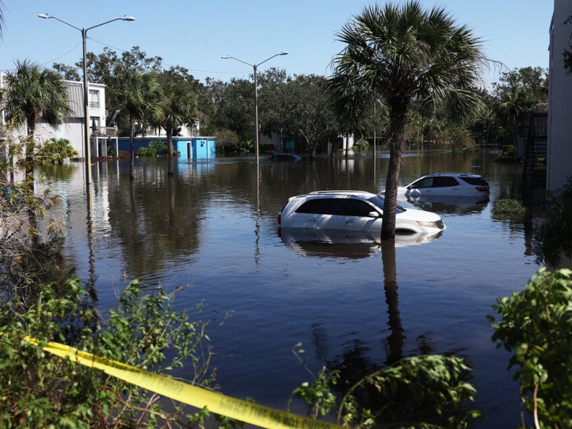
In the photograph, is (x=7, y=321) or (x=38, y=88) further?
(x=38, y=88)

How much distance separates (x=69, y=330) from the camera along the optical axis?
9.98m

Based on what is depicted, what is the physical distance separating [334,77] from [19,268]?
12309 mm

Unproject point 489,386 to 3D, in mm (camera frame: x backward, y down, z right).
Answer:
(-9085, 2332, 2749)

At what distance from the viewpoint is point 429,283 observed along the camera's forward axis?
1509 cm

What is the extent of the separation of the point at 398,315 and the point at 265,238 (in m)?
9.53

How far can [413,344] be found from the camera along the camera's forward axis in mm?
10890

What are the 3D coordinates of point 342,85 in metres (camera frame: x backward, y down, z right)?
(-18.86, -3.61, 1.59)

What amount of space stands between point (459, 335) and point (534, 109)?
41.5m

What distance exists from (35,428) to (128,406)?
80 cm

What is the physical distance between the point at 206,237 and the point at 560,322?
60.4ft

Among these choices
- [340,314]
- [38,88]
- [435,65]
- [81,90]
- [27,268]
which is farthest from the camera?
[81,90]

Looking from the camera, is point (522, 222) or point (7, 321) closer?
point (7, 321)

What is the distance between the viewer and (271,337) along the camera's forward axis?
37.0 feet

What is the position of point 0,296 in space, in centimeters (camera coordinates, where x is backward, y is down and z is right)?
(-766, 93, -323)

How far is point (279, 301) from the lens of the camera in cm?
1367

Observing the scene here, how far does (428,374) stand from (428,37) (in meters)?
15.1

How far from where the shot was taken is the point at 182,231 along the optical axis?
2320 centimetres

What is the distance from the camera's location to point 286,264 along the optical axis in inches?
690

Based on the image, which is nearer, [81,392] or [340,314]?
[81,392]

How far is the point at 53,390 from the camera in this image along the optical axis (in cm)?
532

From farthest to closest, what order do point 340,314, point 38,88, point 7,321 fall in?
1. point 38,88
2. point 340,314
3. point 7,321

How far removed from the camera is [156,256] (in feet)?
60.6
